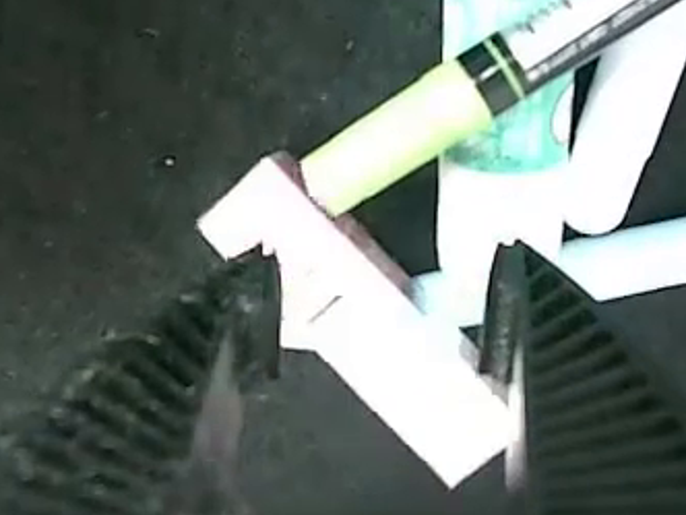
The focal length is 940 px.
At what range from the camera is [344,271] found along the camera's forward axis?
0.489 feet

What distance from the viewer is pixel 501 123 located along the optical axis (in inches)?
5.37

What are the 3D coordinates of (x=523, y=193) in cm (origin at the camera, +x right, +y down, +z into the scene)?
(2.8, -1.0, 14.5)

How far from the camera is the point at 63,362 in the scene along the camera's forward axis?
186 millimetres

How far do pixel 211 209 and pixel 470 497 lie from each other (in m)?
0.087

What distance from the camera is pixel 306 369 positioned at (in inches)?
7.27

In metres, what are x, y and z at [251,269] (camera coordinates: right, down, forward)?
(-0.012, 0.002, 0.127)

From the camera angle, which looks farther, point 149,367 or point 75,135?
point 75,135

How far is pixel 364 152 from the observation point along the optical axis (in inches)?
5.30

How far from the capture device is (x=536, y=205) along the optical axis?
0.147 metres

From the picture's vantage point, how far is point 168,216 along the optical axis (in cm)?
16.7

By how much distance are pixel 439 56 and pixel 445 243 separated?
0.031 metres

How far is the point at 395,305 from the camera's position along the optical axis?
152 mm

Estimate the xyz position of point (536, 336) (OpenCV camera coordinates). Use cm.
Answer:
(2.3, 0.9, 11.1)

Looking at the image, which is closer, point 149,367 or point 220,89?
point 149,367

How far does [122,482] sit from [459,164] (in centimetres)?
7.3

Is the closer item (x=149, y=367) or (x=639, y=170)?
(x=149, y=367)

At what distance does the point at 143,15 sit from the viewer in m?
0.147

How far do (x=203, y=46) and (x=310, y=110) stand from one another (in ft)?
0.067

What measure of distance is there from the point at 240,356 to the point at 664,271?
0.262 feet

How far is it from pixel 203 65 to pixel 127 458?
75 millimetres
